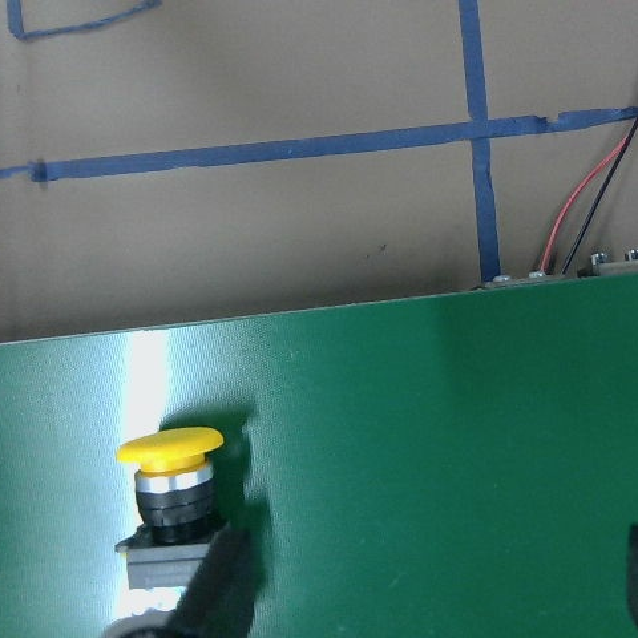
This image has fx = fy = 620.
the yellow button seen at [168, 451] side relative to gripper (left/right): Left.
the yellow button seen at [168, 451] z-depth: 24cm.
